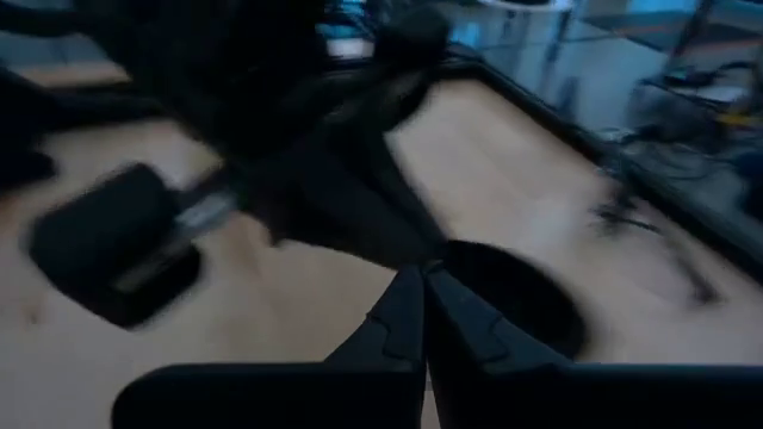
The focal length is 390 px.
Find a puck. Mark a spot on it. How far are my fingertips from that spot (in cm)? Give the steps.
Where the fingertips would meet: pixel (421, 282), depth ~ 10.9 cm
Puck: pixel (513, 303), depth ~ 13.1 cm
Forward = object depth - fingertip depth = 13.1 - 10.9 = 2.2 cm
Right of the fingertips ~ 3.3 cm
Down from the fingertips ~ 1.1 cm
Straight-line distance = sqrt(forward**2 + right**2 + down**2) = sqrt(2.2**2 + 3.3**2 + 1.1**2) = 4.1 cm
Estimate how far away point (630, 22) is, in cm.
322.1
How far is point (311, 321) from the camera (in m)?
0.247
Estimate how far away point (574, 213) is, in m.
0.341
